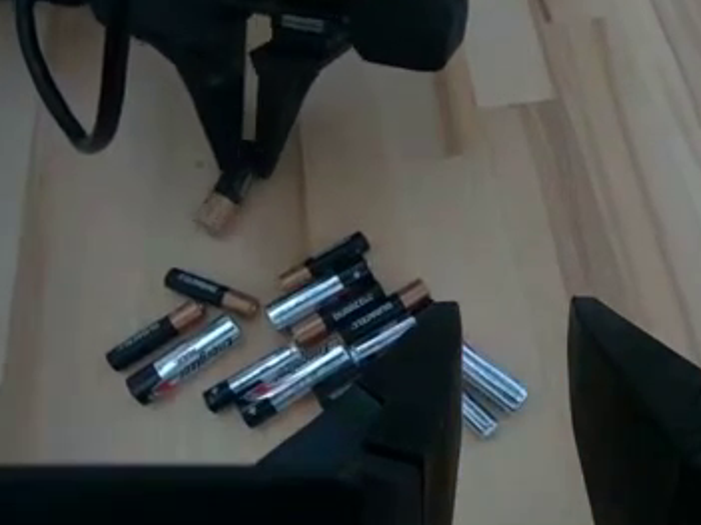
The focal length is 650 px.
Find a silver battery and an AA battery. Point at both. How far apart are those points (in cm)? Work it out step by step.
Silver battery: pixel (486, 380), depth ≈ 26.8 cm
AA battery: pixel (172, 324), depth ≈ 28.1 cm
Gap in the image plane ≈ 13.7 cm
Depth gap = 28.1 − 26.8 = 1.3 cm
Distance = √(gap in the image plane² + depth gap²) = √(13.7² + 1.3²) = 13.8 cm
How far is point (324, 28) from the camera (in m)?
0.268
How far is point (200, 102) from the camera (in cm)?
28.6
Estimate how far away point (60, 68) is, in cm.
35.4
